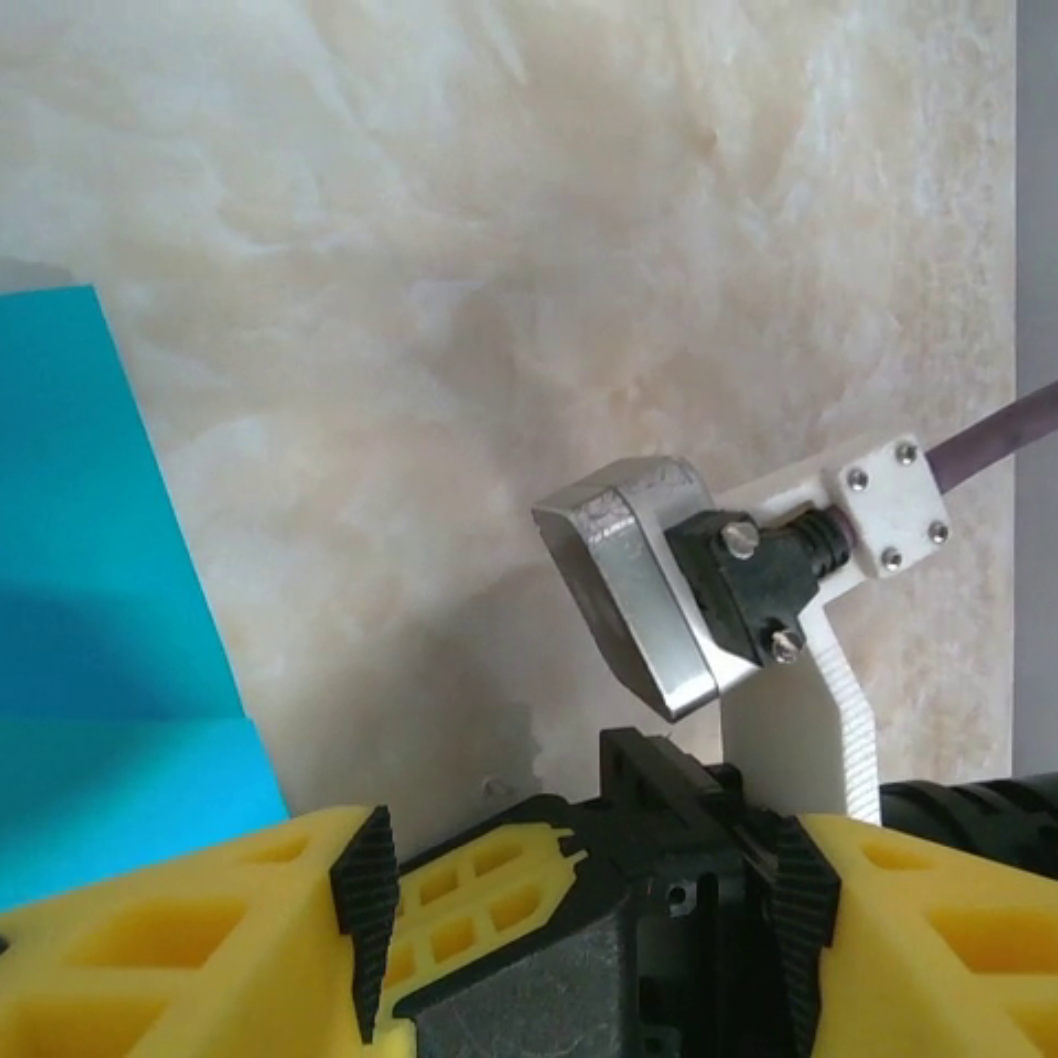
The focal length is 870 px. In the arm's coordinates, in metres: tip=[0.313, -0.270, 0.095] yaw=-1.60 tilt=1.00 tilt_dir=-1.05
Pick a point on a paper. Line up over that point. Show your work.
Paper: pixel (73, 739)
Where the gripper would land: (202, 742)
Error right in the picture: about -0.020 m
Error up in the picture: about 0.004 m
Picture right, in the arm's axes = (cos(yaw), sin(yaw)) = (cos(-1.60), sin(-1.60)) = (-0.029, -1.000)
Picture up, in the arm's axes = (-sin(yaw), cos(yaw)) = (1.000, -0.029)
Move = error right * picture right + error up * picture up = -0.020 * (-0.029, -1.000) + 0.004 * (1.000, -0.029) = (0.005, 0.020) m
New position = tip + move = (0.313, -0.270) + (0.005, 0.020) = (0.318, -0.250) m
Distance to move = sqrt(0.005^2 + 0.020^2) = 0.021 m
Already lined up (within 0.02 m)? 0.021 >= 0.02, so no
